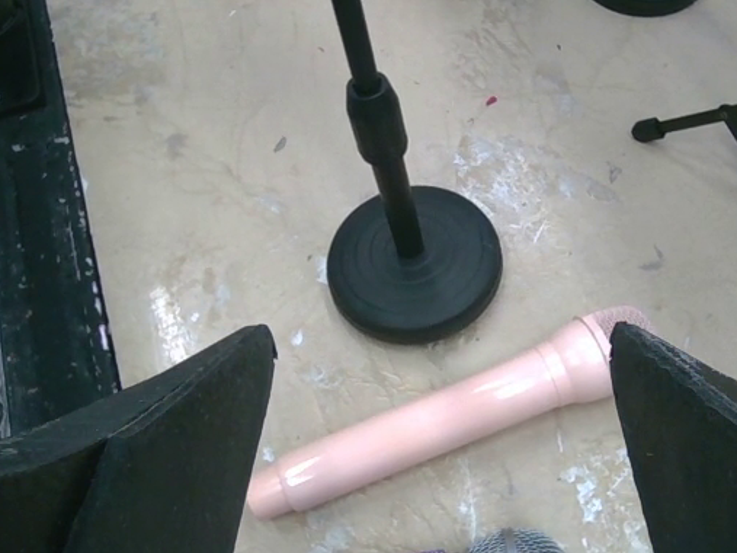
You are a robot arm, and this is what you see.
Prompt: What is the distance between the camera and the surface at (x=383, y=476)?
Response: The distance between the camera and the surface at (x=383, y=476) comes out to 33.8 centimetres.

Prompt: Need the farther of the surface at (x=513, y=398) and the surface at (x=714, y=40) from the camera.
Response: Comparing how far the surface at (x=513, y=398) and the surface at (x=714, y=40) are from the camera, the farther is the surface at (x=714, y=40).

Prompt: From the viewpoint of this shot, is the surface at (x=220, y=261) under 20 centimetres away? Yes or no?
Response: no

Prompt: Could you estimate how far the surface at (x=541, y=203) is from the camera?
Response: The distance between the camera and the surface at (x=541, y=203) comes out to 41.6 centimetres.

